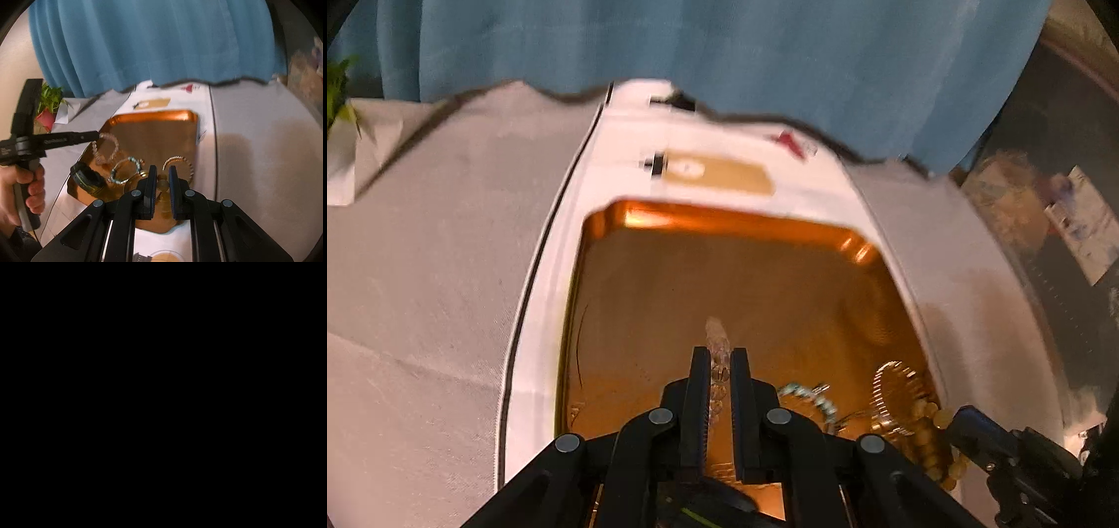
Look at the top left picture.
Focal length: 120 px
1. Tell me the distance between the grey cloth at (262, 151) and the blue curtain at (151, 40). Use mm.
428 mm
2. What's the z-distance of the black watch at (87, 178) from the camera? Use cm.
16.6 cm
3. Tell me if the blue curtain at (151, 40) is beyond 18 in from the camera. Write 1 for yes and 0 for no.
0
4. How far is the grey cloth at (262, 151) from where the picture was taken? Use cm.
16.4 cm
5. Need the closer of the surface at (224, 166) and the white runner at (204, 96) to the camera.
the surface at (224, 166)
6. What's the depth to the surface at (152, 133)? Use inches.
10.9 in
